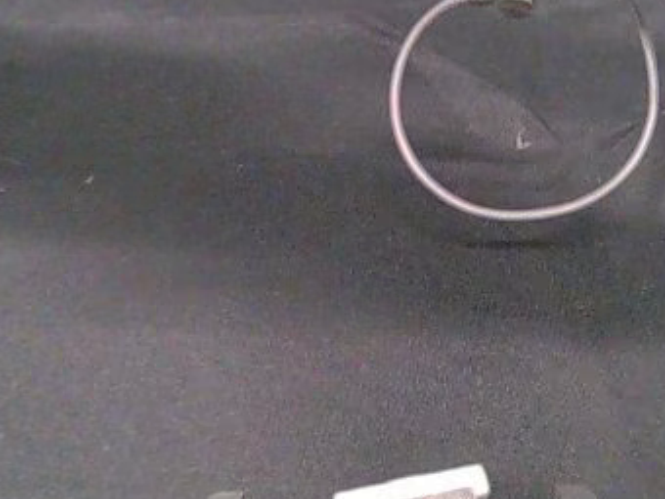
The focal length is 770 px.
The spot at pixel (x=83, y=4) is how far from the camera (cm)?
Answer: ~35.1 centimetres.
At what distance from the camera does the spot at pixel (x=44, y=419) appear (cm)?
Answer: ~23.0 centimetres.
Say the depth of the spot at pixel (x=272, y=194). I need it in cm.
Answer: ~28.4 centimetres.
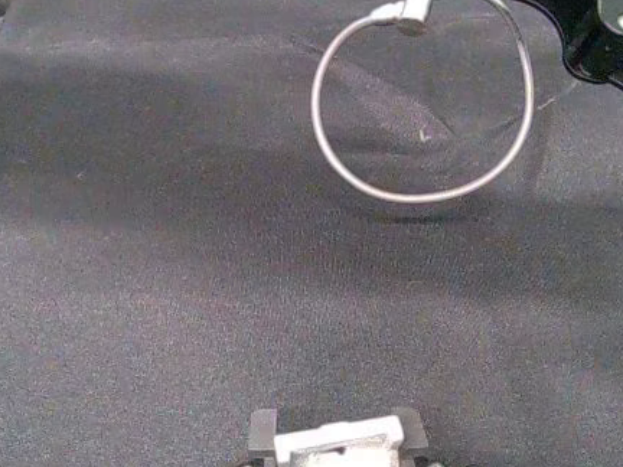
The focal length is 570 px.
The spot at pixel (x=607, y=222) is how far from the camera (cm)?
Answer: ~25.0 centimetres.
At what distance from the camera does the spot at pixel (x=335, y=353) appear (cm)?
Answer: ~21.5 centimetres.
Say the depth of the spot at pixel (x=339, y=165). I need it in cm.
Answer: ~25.6 centimetres.
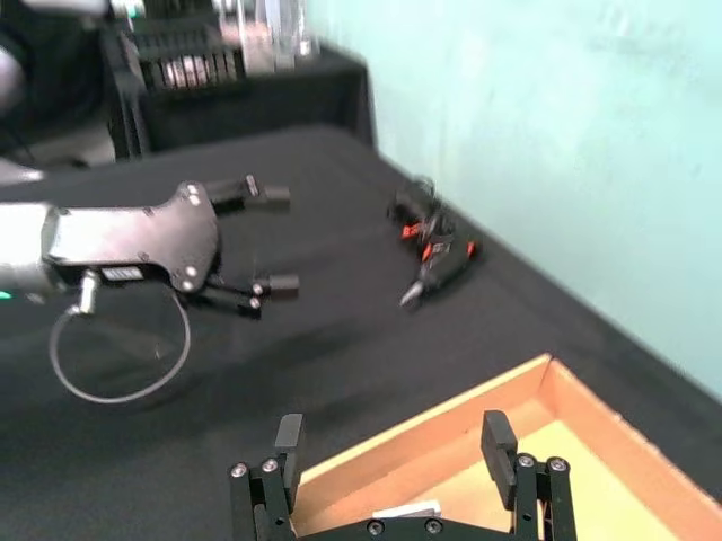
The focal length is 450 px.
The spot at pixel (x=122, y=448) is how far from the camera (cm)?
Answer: ~29.5 centimetres.
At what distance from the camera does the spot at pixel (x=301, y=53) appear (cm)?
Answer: ~118.3 centimetres.
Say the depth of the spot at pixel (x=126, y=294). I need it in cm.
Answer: ~41.1 centimetres.
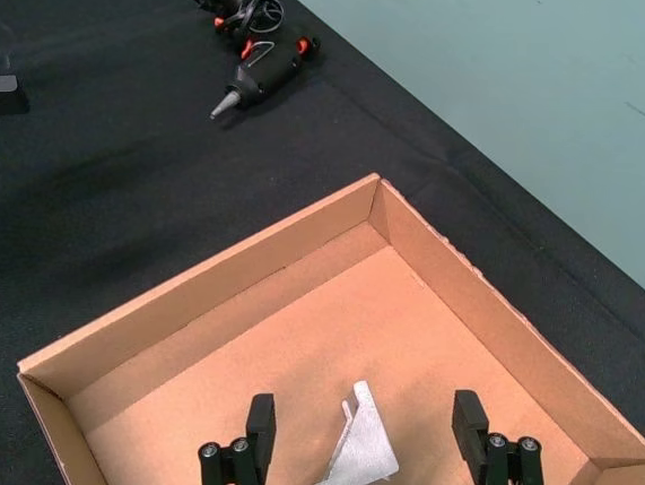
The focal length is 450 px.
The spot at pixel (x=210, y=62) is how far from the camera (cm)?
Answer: ~36.3 centimetres.
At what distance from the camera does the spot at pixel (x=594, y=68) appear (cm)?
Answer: ~49.8 centimetres.
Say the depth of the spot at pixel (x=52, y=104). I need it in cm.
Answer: ~31.7 centimetres.
